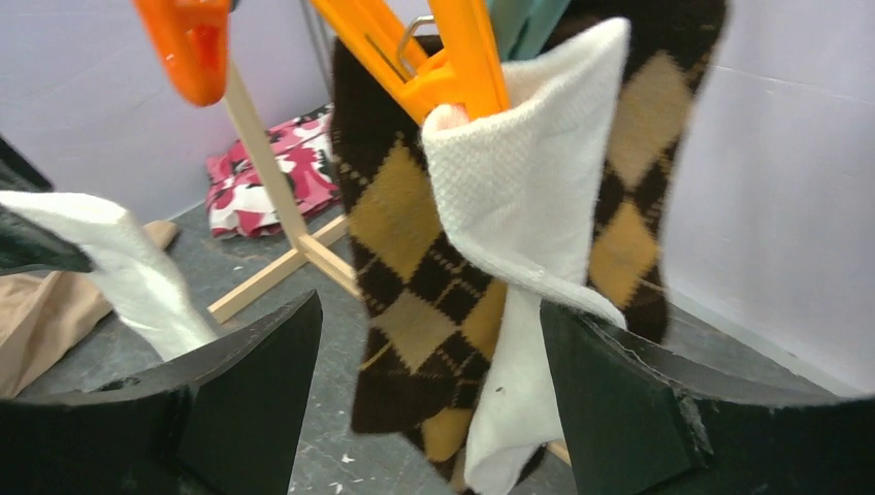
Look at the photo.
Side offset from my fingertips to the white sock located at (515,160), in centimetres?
right 1.9 centimetres

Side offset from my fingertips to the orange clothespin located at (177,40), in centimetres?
left 6.9 centimetres

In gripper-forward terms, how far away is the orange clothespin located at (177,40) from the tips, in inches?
1.6 inches

